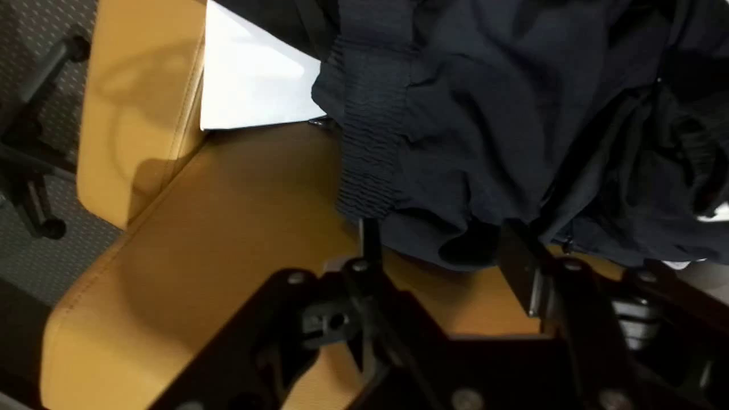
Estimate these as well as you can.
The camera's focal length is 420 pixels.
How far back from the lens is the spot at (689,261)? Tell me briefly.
In camera coordinates, the spot at (689,261) has a depth of 0.45 m.

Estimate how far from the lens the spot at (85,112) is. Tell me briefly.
From the viewpoint of this photo, the spot at (85,112) is 0.38 m away.

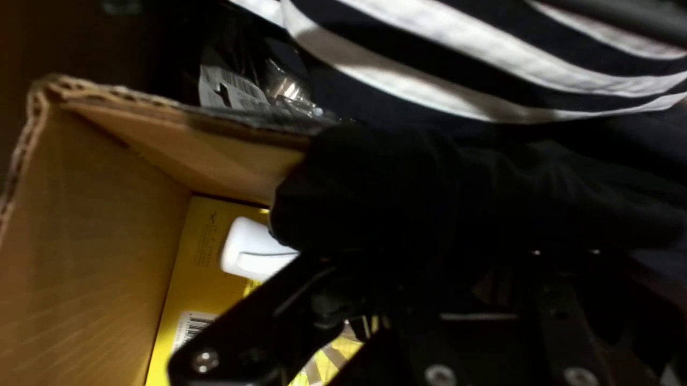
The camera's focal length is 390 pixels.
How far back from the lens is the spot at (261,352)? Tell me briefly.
In camera coordinates, the spot at (261,352) has a depth of 0.09 m.

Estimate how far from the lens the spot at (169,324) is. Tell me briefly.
From the viewpoint of this photo, the spot at (169,324) is 0.30 m away.

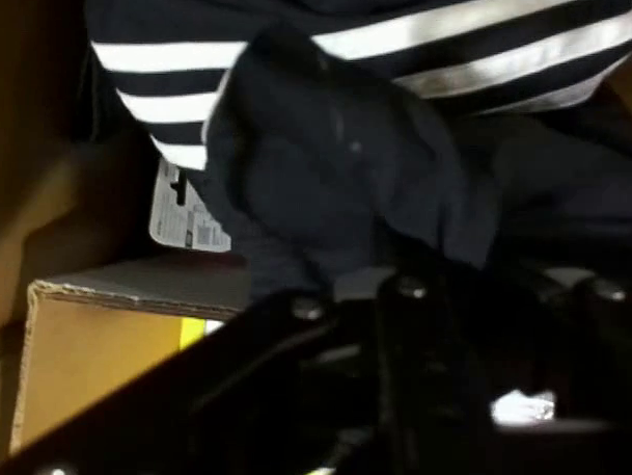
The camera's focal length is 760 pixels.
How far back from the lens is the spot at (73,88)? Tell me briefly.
In camera coordinates, the spot at (73,88) has a depth of 0.37 m.

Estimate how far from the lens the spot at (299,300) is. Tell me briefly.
From the viewpoint of this photo, the spot at (299,300) is 0.12 m away.

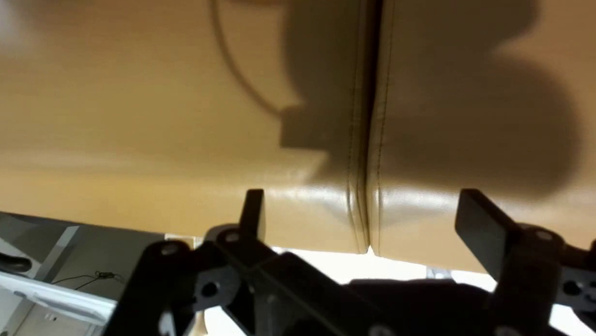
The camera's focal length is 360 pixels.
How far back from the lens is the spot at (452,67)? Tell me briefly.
In camera coordinates, the spot at (452,67) has a depth of 0.26 m.

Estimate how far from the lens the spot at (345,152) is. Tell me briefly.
From the viewpoint of this photo, the spot at (345,152) is 0.27 m away.

